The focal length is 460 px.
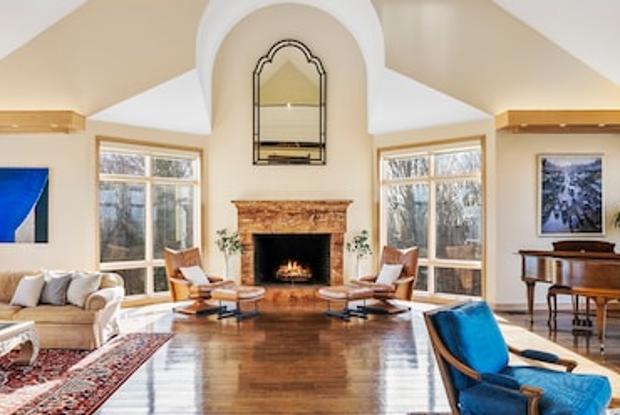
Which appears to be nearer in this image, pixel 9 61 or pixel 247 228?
pixel 9 61

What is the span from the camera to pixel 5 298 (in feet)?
17.9

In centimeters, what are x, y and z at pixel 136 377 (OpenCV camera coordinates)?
(-162, 158, 419)

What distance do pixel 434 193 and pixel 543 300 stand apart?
7.90 ft

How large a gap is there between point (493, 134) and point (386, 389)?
16.4 ft

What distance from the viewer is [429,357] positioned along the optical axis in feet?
16.0

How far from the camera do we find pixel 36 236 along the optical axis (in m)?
6.91

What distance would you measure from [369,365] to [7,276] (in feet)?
14.8

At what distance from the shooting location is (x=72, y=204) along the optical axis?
6.98m

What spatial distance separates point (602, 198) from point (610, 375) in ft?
13.1

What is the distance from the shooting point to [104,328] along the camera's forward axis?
17.4 ft

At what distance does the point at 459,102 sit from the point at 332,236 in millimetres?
3147

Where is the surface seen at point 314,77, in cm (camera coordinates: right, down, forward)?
(6, -245, 871)

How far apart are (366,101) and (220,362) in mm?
5784

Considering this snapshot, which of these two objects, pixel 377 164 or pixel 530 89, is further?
pixel 377 164

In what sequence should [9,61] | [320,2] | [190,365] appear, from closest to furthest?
[190,365] → [9,61] → [320,2]

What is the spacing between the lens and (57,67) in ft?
21.9

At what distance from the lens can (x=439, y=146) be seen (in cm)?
814

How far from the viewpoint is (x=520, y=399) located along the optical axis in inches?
102

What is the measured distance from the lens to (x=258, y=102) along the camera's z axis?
8.55 meters

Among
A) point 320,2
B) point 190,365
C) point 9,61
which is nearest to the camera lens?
point 190,365

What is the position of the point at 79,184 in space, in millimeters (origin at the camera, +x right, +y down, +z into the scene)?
(-3615, -354, 7028)

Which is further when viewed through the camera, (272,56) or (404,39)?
(272,56)
